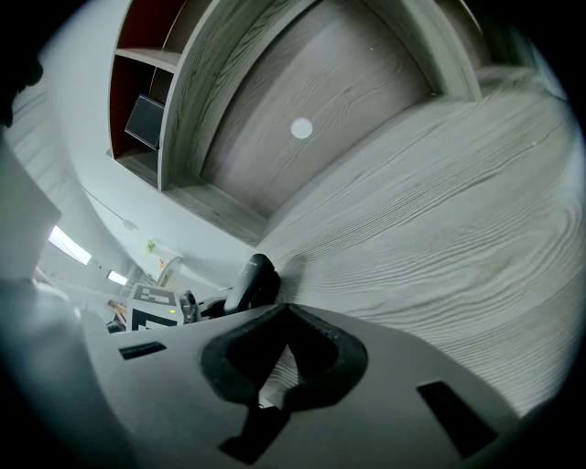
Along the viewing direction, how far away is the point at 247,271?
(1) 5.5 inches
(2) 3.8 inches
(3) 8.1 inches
(3) 8.1 inches
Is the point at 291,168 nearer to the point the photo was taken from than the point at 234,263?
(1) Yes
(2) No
(1) Yes
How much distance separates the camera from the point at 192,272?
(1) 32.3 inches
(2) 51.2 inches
(2) 51.2 inches
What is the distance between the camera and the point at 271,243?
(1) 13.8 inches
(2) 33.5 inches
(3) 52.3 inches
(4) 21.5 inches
(1) 13.8 inches
